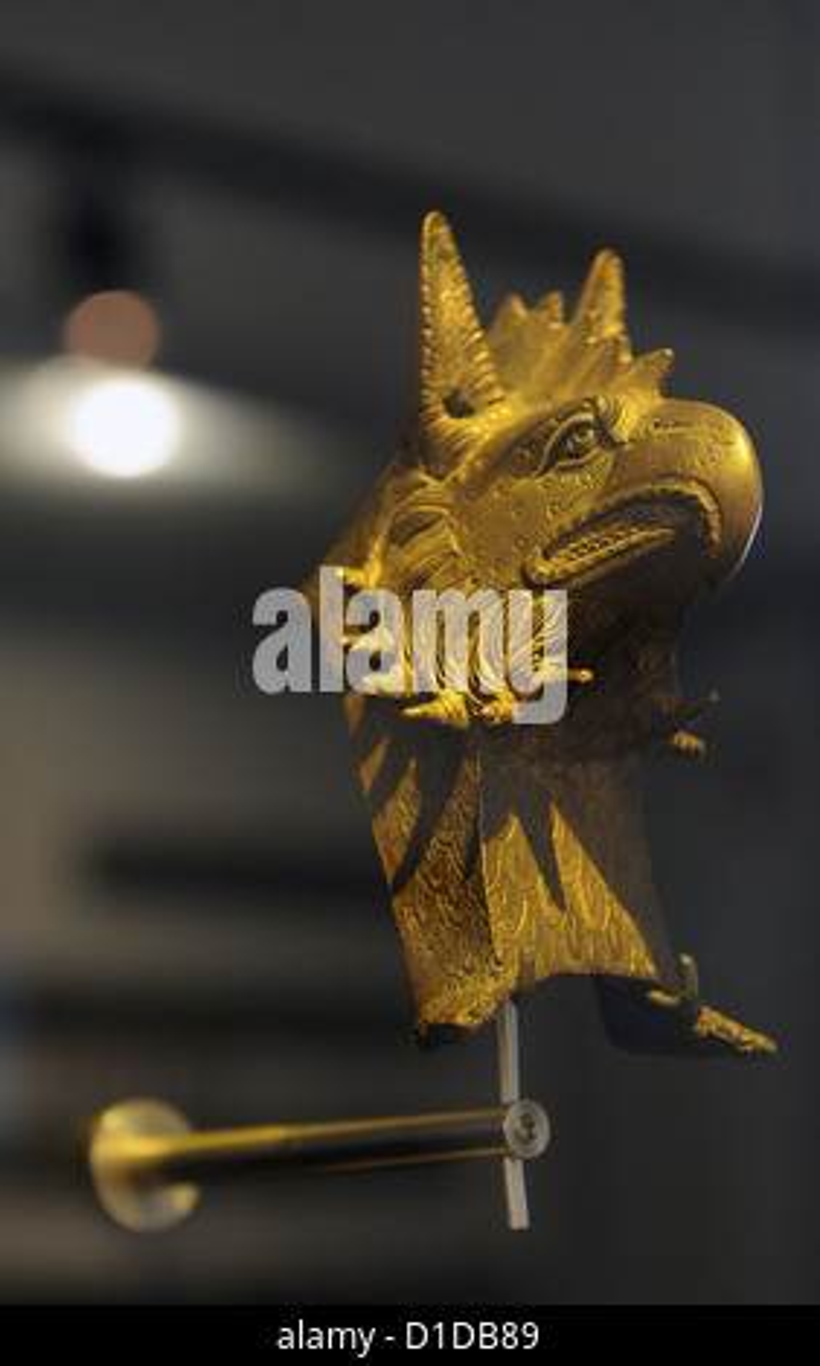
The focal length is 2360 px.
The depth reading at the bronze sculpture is 0.292m.
